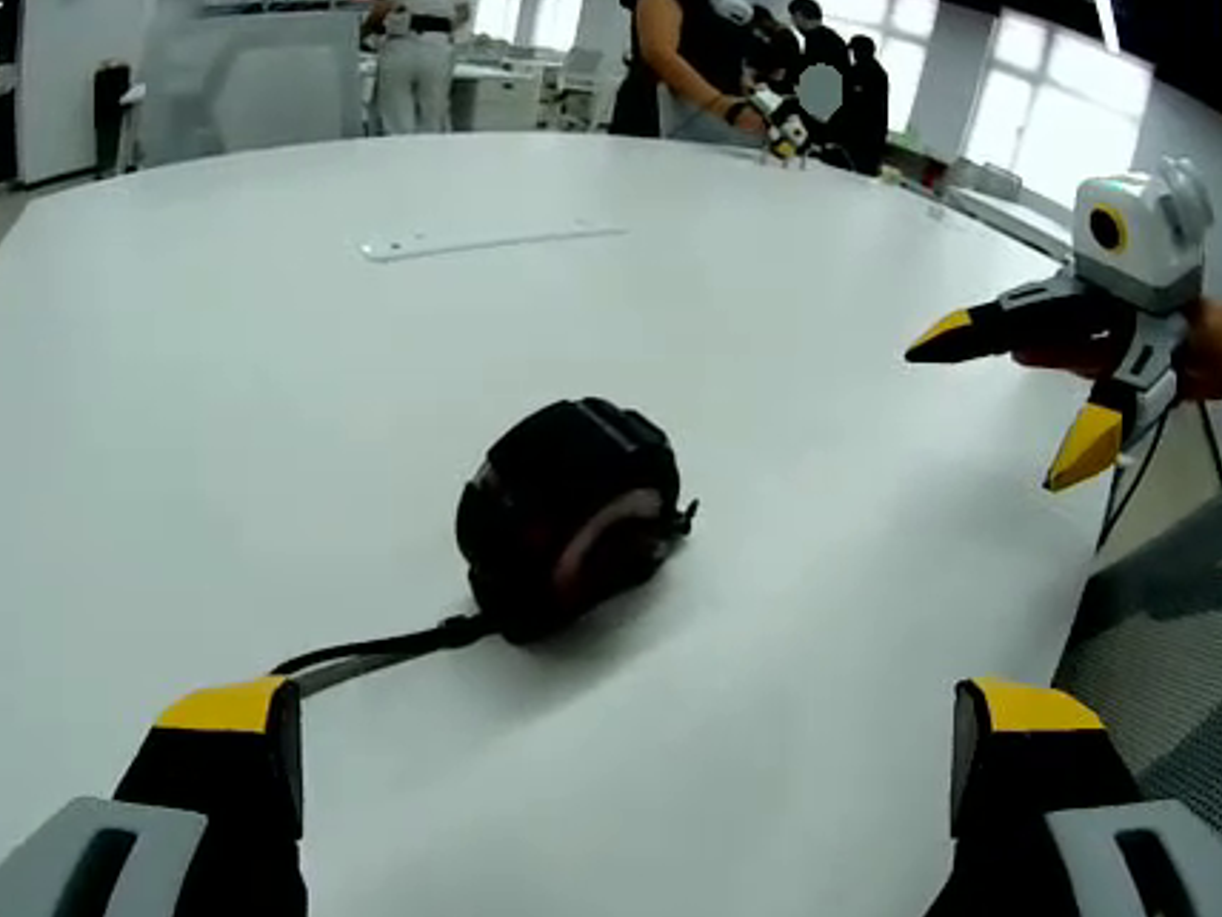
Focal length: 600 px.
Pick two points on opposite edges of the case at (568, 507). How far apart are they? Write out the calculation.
Real size ≈ 8.6 cm
Endpoints: (465, 567), (671, 450)
Size in pixels = √((671 - 465)² + (567 - 450)²) = 237 px
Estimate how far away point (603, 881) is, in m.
0.147
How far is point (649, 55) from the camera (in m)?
1.333
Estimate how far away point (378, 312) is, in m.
0.412
